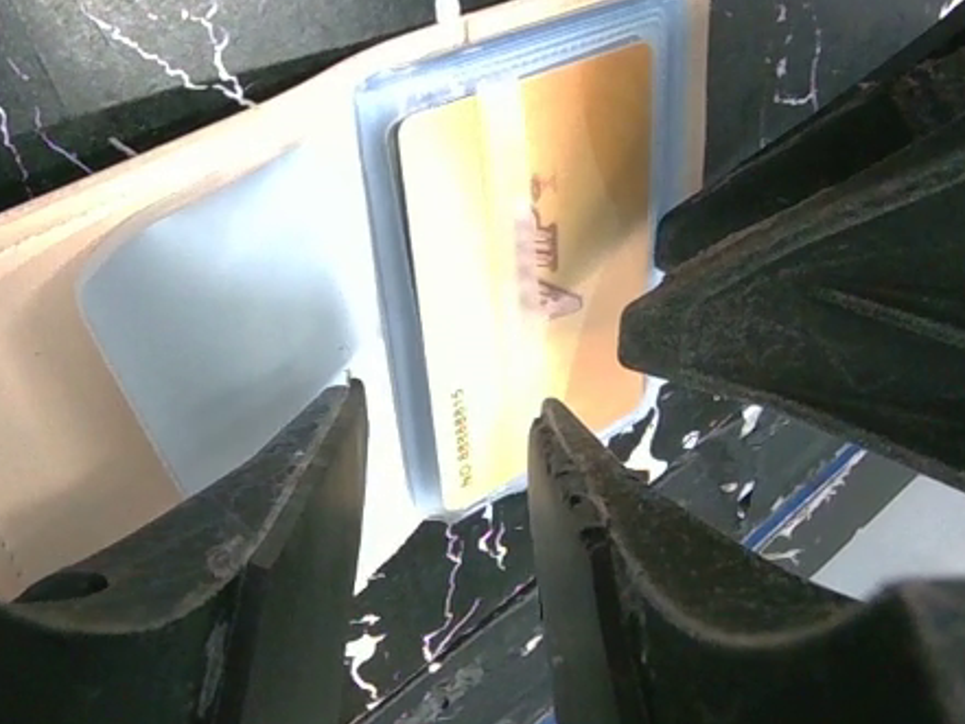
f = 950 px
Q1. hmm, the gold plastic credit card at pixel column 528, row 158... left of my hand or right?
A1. right

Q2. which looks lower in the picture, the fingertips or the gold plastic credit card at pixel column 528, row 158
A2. the fingertips

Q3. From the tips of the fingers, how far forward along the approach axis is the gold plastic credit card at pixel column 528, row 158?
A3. 0.044 m

